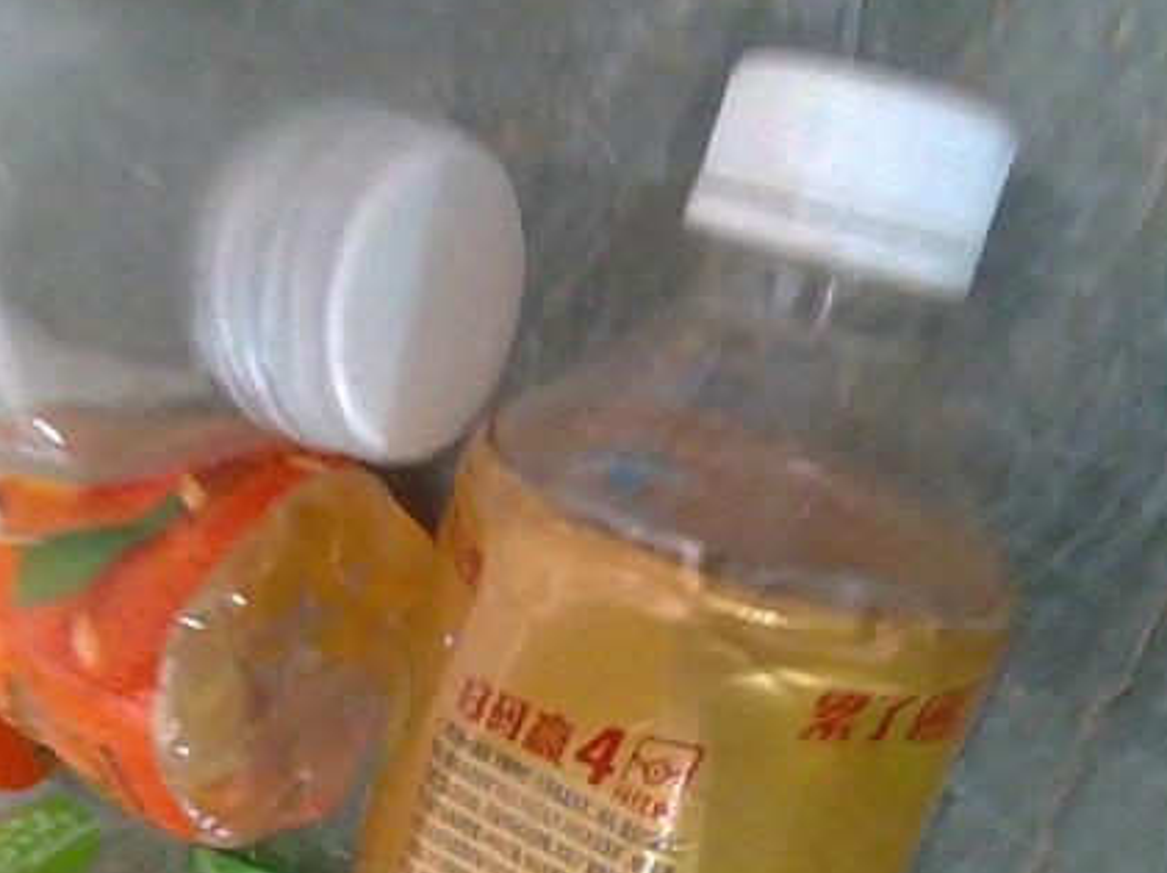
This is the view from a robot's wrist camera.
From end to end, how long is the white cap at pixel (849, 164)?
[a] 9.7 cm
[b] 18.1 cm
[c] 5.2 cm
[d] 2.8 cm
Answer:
[d] 2.8 cm
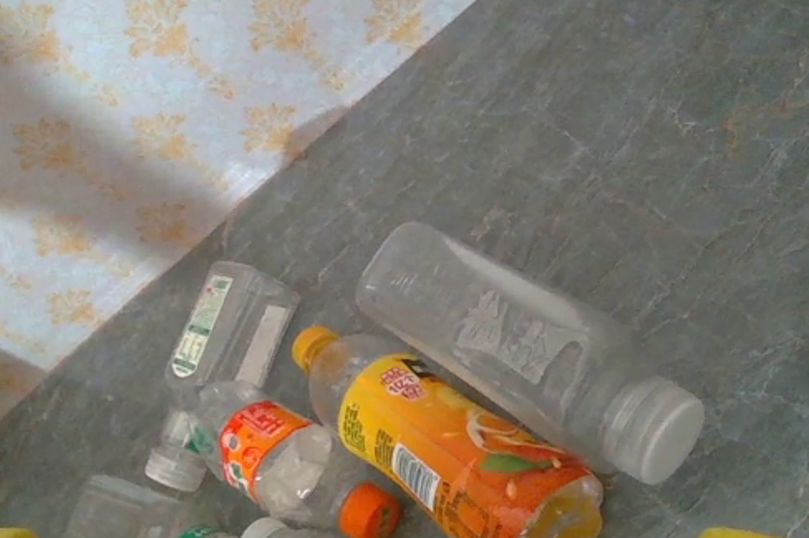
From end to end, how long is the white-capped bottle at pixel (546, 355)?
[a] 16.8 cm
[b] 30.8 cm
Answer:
[a] 16.8 cm
